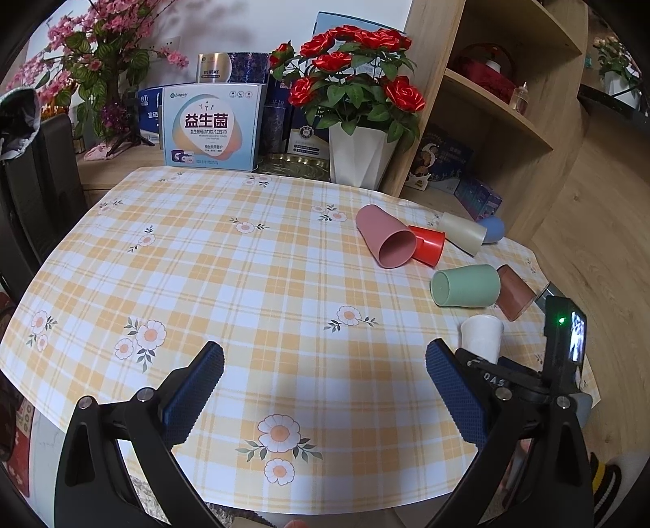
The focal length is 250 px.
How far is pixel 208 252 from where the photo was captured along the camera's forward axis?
331 millimetres

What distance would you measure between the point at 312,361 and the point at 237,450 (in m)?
0.123

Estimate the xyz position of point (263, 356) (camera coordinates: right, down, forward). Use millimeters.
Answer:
(-63, 90, 244)

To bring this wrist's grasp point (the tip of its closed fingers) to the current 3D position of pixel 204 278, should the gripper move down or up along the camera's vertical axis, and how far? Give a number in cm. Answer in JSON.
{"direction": "up", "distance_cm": 2.4}

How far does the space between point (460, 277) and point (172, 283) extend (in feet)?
1.300

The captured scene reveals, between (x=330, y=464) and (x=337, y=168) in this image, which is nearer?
(x=330, y=464)

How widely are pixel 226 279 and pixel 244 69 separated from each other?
58.9 centimetres

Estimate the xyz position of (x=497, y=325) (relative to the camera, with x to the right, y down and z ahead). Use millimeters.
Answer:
(232, 74, 269)

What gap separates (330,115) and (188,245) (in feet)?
1.191

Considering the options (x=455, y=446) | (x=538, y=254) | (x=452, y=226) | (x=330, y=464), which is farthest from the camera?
(x=538, y=254)

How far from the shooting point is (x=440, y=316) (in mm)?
337

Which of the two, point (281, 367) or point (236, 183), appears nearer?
point (281, 367)

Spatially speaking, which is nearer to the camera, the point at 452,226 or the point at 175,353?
the point at 175,353

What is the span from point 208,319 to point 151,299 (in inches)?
3.26

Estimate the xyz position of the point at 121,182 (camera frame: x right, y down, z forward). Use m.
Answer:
(-0.480, -0.207, 0.424)

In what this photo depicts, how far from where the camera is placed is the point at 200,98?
17.64 inches

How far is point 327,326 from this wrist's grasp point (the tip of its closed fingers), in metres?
0.162

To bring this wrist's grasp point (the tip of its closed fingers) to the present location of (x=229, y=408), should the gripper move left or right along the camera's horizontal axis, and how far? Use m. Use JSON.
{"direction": "left", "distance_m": 0.087}

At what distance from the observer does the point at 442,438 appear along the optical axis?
0.205m

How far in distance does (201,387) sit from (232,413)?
144 mm

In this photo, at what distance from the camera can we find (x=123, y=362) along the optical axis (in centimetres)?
18.9

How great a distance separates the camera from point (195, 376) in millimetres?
80

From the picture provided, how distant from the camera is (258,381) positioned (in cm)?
22.3

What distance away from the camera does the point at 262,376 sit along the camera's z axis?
0.748 ft

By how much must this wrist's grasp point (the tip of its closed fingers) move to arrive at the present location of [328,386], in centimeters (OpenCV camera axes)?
(0.6, 8.4, 10.5)

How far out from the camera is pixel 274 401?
21.2 centimetres

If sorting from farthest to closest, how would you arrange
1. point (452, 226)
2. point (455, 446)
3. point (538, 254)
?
point (538, 254), point (452, 226), point (455, 446)
